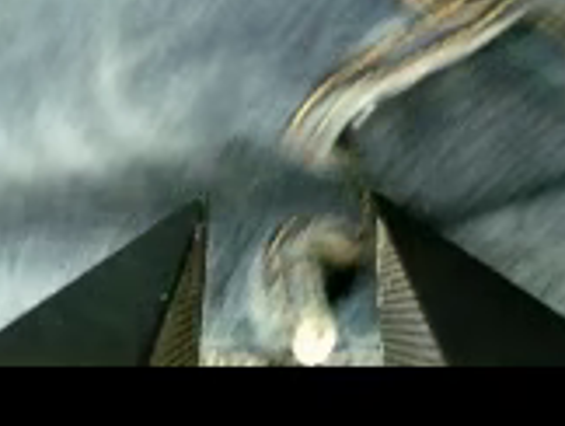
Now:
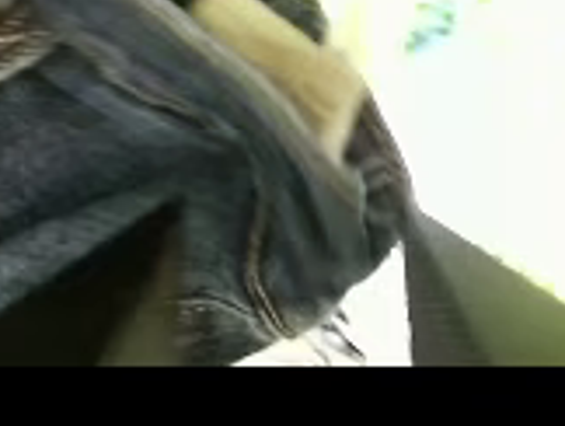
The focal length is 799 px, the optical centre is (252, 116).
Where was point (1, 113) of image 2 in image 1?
[446, 95]
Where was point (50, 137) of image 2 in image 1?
[502, 123]
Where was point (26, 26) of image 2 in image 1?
out of view
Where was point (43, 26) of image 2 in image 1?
out of view
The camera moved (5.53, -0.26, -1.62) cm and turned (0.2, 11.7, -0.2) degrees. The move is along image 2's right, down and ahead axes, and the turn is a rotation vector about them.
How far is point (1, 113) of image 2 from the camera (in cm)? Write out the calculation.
In image 1: (446, 95)
Lens distortion: small
With the camera's turn undone = (446, 95) rotated by (-0.2, -11.7, 0.2) degrees = (279, 99)
Shift in x = 279 - 1 = 278 px
Pixels from centre = 279 - 252 = 27 px
Depth = (focal length * move right - pixels from centre * move ahead) / shift = (799 * 5.53 - 27 * (-1.62)) / 278 = (4418.47 - (-43.74)) / 278 = 4462.21 / 278 = 16.1 cm
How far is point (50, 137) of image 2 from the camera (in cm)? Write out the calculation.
In image 1: (502, 123)
Lens distortion: small
With the camera's turn undone = (502, 123) rotated by (-0.2, -11.7, 0.2) degrees = (331, 126)
Shift in x = 331 - 50 = 281 px
Pixels from centre = 331 - 252 = 79 px
Depth = (focal length * move right - pixels from centre * move ahead) / shift = (799 * 5.53 - 79 * (-1.62)) / 281 = (4418.47 - (-127.98)) / 281 = 4546.45 / 281 = 16.2 cm
